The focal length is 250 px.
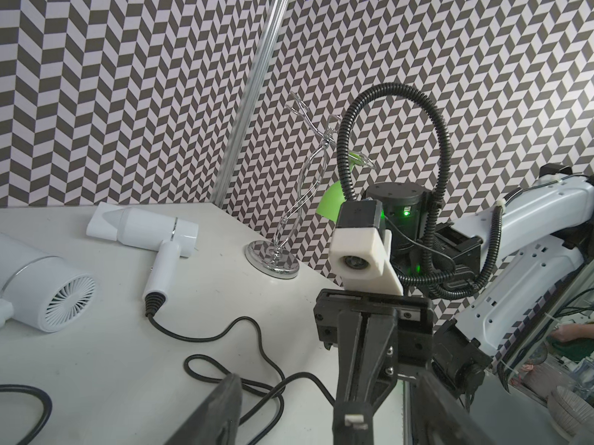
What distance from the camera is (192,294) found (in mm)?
426

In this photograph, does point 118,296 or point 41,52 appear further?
point 41,52

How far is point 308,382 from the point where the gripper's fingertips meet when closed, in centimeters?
32.2

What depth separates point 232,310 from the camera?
17.06 inches

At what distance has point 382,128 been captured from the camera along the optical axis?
2.258ft

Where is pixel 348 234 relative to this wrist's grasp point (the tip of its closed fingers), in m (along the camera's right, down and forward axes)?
(0.028, -0.048, 0.069)

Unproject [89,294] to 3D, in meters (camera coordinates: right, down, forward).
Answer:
(-0.252, 0.084, 0.318)

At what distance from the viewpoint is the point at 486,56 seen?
1.919 ft

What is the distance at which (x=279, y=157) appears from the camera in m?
0.83

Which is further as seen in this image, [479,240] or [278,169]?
[278,169]

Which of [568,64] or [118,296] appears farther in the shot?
[568,64]

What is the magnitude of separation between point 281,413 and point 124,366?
0.625 ft

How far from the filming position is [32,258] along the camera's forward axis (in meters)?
0.28

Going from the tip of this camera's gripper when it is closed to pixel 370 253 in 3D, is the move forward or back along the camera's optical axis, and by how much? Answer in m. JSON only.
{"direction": "forward", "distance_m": 0.059}

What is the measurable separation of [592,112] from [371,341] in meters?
0.75

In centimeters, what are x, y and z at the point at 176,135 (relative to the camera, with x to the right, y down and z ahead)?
(-31.2, -21.1, 69.4)

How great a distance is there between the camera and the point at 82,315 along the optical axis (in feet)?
1.05

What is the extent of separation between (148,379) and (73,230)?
309 millimetres

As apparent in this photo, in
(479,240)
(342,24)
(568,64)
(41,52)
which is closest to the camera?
(479,240)

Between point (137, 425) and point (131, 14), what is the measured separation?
0.62 m

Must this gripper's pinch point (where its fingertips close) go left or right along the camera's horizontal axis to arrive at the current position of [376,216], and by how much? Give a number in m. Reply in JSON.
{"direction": "right", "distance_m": 0.046}

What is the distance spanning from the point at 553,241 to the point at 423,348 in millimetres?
310

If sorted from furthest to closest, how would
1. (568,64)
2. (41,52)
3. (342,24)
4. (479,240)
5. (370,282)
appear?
(342,24) > (568,64) > (41,52) > (479,240) > (370,282)

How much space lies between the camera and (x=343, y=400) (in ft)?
0.49

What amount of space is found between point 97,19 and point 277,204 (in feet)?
1.78

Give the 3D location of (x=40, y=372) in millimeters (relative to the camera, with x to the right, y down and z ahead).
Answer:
(-248, 136, 252)

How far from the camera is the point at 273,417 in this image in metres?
0.30
